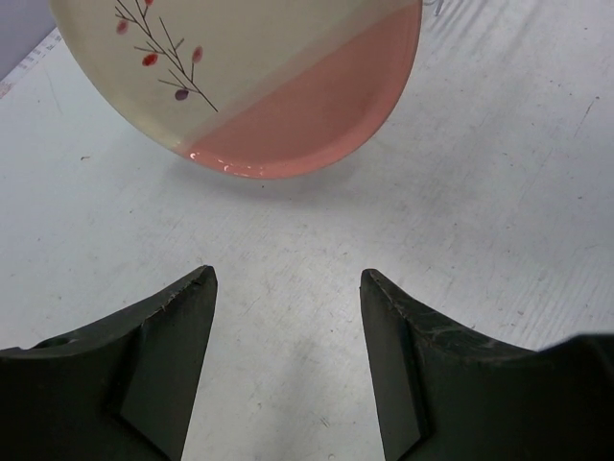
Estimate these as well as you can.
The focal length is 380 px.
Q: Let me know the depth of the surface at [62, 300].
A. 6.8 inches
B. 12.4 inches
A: B
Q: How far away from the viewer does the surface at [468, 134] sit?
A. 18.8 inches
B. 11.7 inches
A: B
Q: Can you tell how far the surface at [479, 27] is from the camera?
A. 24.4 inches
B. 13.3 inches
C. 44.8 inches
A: B
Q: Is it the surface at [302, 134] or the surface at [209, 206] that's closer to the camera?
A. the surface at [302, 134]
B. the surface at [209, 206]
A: A
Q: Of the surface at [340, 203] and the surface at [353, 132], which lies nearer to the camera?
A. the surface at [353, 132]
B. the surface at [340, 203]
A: A
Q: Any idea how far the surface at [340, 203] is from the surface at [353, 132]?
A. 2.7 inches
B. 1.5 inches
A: A
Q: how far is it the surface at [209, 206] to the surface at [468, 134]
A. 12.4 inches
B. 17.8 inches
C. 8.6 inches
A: C
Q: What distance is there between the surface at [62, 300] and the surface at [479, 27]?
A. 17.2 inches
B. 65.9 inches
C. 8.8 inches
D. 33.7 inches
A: A
